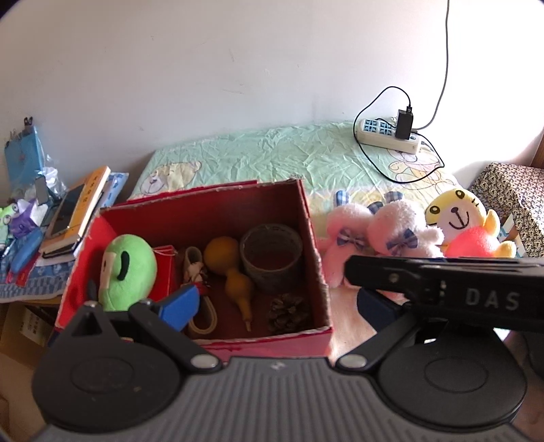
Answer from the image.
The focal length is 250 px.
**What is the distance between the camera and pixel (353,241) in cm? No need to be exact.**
~33 cm

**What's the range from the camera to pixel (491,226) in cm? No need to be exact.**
~28 cm

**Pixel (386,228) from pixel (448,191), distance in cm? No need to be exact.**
~17 cm

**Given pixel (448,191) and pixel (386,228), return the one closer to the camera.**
Pixel (386,228)

